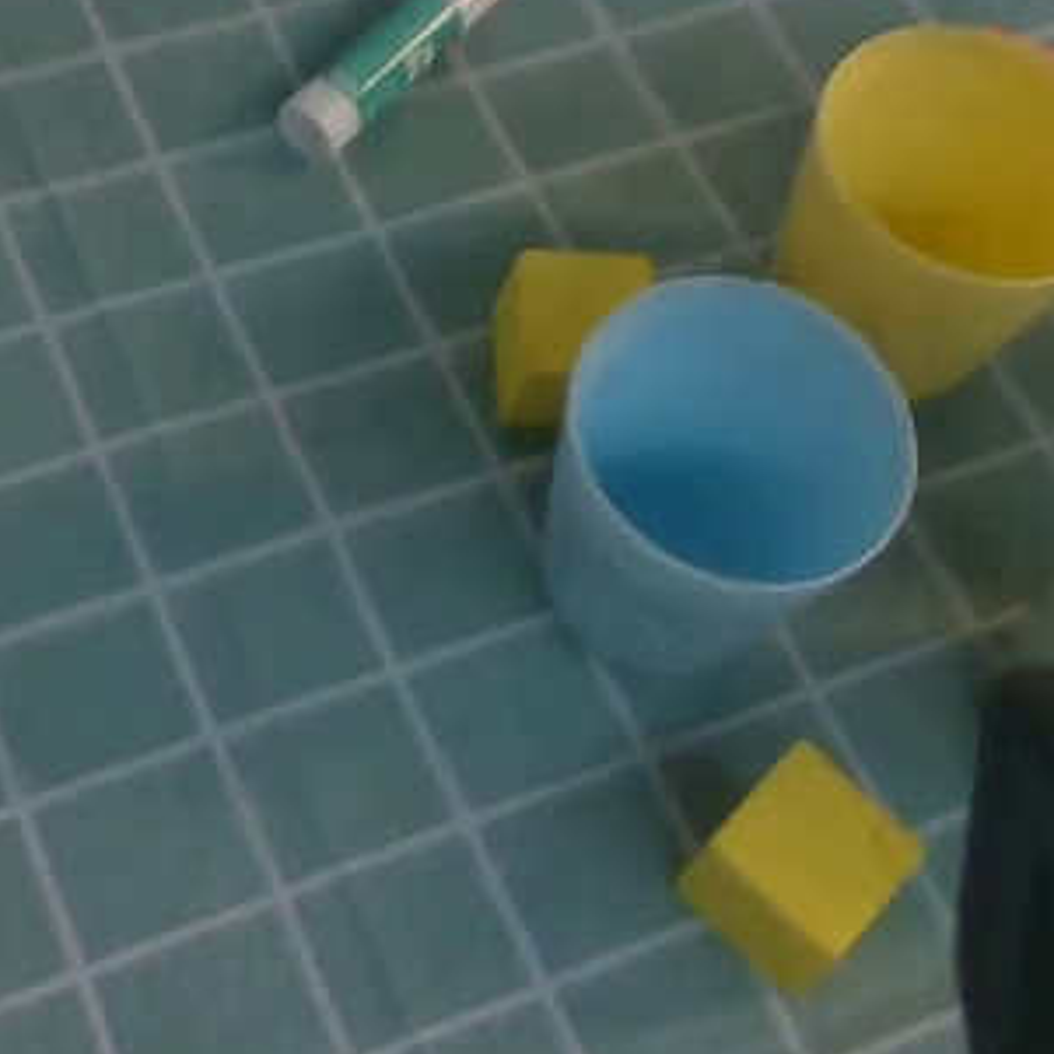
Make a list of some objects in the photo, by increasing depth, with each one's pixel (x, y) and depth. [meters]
1. yellow cube: [810, 859], 0.468 m
2. blue cup: [730, 453], 0.527 m
3. yellow cube: [548, 306], 0.535 m

